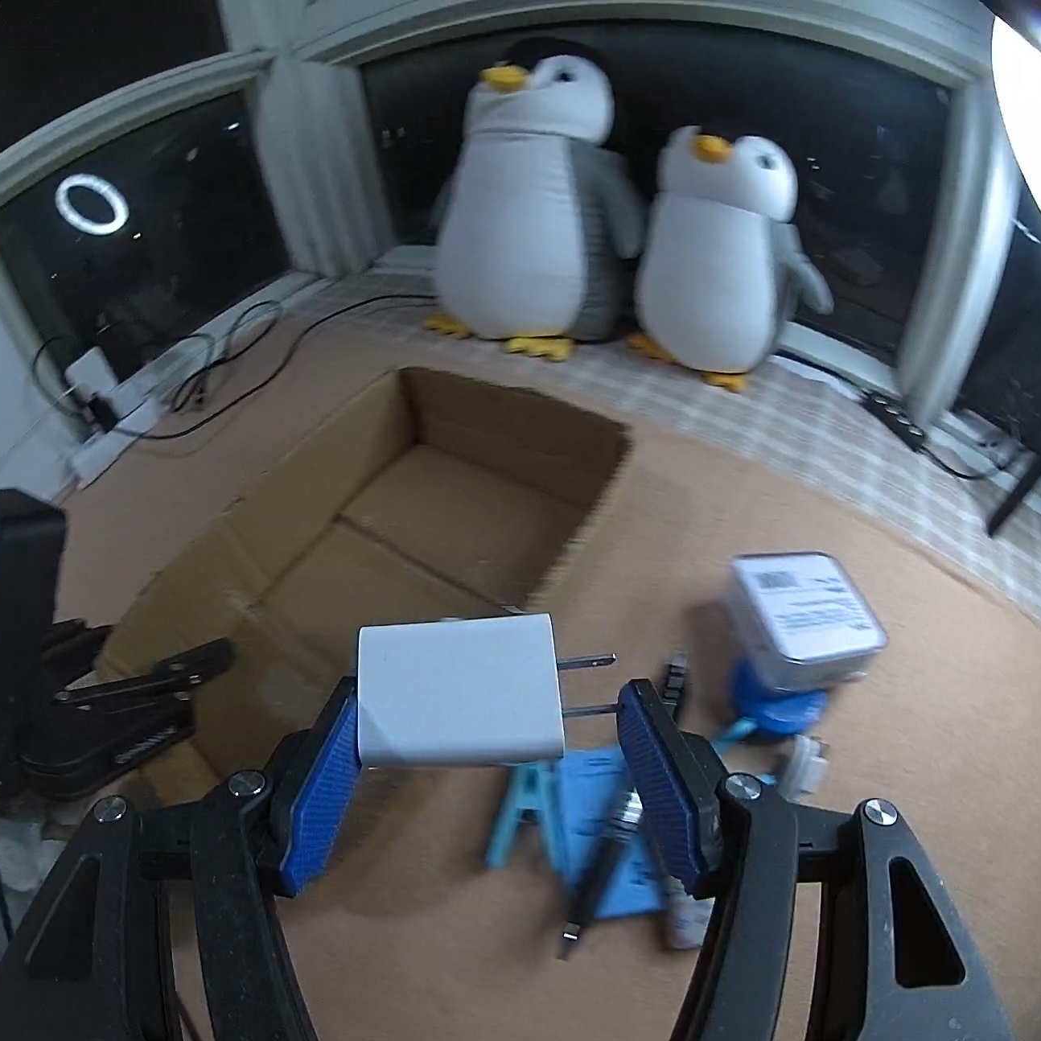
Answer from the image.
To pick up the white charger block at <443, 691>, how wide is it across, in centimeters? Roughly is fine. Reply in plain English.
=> The estimated width of the white charger block at <443, 691> is 5cm.
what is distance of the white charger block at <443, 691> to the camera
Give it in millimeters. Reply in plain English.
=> The distance from the camera to the white charger block at <443, 691> is 107mm.
